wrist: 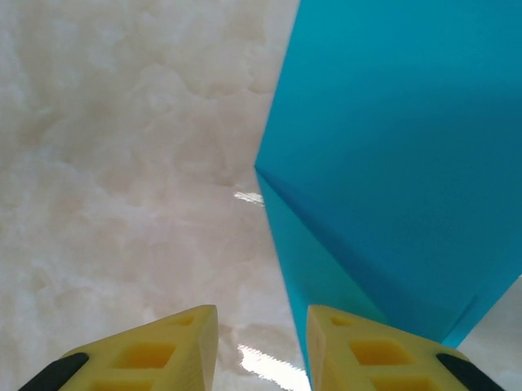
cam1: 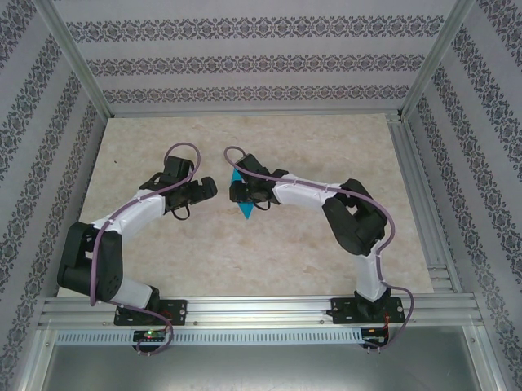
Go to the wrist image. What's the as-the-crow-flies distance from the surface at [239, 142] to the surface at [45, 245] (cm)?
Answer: Just about 14.2 cm.
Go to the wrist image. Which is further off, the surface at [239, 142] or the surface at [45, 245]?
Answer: The surface at [45, 245] is further away.
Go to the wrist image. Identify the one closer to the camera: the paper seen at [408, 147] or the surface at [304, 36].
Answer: Looks like the paper seen at [408, 147].
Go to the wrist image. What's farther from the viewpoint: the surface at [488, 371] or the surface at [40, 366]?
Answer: The farther one is the surface at [40, 366].
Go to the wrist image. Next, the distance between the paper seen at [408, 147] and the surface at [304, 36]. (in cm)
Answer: Around 6.4 cm, point to point.
